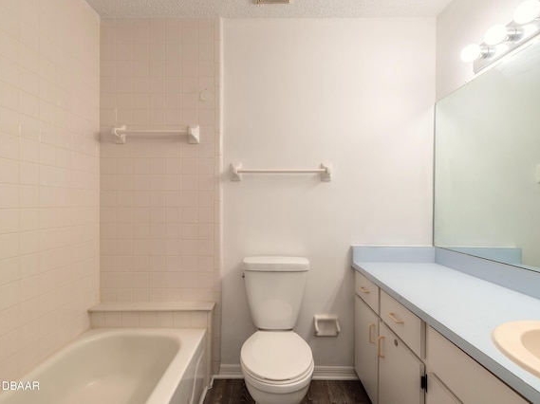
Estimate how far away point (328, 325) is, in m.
1.70
